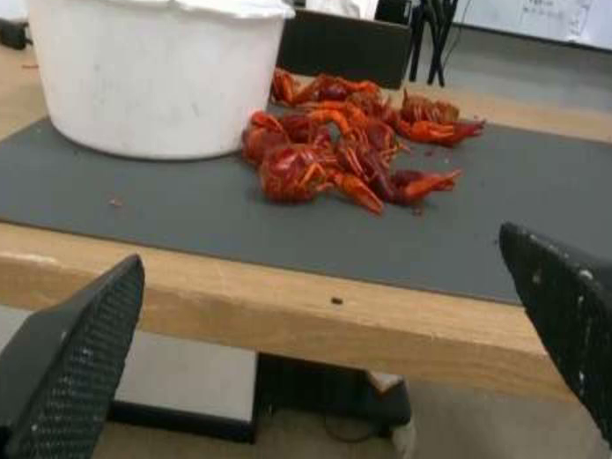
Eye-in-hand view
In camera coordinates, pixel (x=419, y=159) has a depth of 414 mm.
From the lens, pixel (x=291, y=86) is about 505 mm away.
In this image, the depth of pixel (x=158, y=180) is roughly 290 mm.
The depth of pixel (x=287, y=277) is 223 mm.
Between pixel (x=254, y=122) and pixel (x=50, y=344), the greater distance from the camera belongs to pixel (x=254, y=122).
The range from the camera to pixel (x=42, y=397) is 72 mm.
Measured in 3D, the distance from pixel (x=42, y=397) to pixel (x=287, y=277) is 155 mm.
